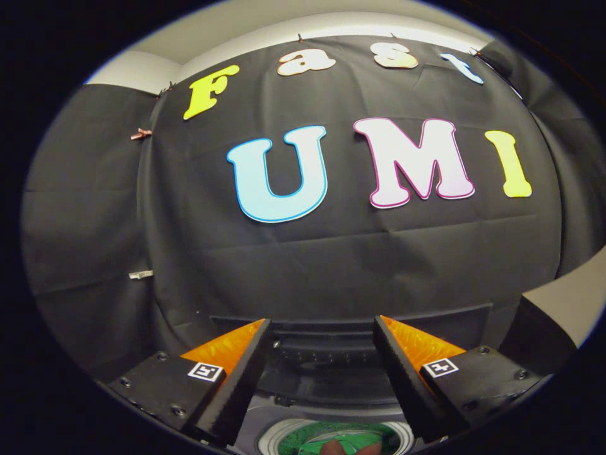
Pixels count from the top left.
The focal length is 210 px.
Query: Say the depth of the booth wall at (324, 253).
Result: About 56.7 centimeters
Query: What's the depth of pixel (406, 117) in this frame?
Result: About 51.6 centimeters
Query: distance camera pixel (296, 206)
Result: About 58.3 centimeters
Query: Estimate the camera's range to pixel (192, 241).
Result: About 65.8 centimeters
